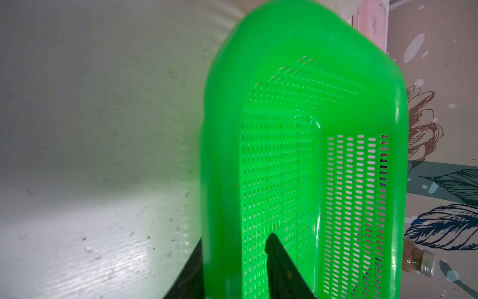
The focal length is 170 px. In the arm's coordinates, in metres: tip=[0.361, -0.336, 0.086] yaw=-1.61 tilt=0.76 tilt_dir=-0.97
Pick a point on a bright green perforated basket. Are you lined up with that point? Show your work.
Bright green perforated basket: pixel (306, 128)
Spot straight below the gripper: (189, 204)
Error right in the image ≈ 0.159 m
Error up in the image ≈ 0.066 m
Image right, in the arm's axes = (cos(yaw), sin(yaw)) = (cos(-1.61), sin(-1.61)) = (-0.039, -0.999)
Image up, in the arm's axes = (-sin(yaw), cos(yaw)) = (0.999, -0.039)
Move = error right · image right + error up · image up = 0.159 · (-0.039, -0.999) + 0.066 · (0.999, -0.039) = (0.060, -0.161) m
Target = tip + move = (0.361, -0.336) + (0.060, -0.161) = (0.421, -0.497) m
Length of the move = √(0.060² + (-0.161)²) = 0.172 m
Lined up (within 0.02 m)? 0.172 ≥ 0.02, so no
